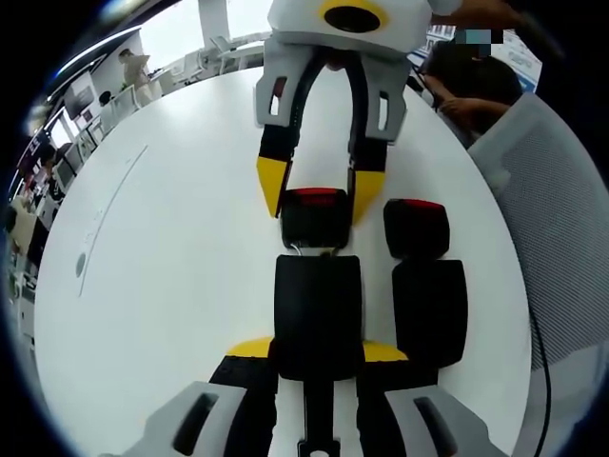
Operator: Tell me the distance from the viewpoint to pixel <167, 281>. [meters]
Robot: 0.143 metres
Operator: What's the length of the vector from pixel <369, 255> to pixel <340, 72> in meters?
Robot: 0.489 metres
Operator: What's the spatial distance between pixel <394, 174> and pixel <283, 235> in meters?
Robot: 0.138 metres
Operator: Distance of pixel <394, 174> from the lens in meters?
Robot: 0.198 metres
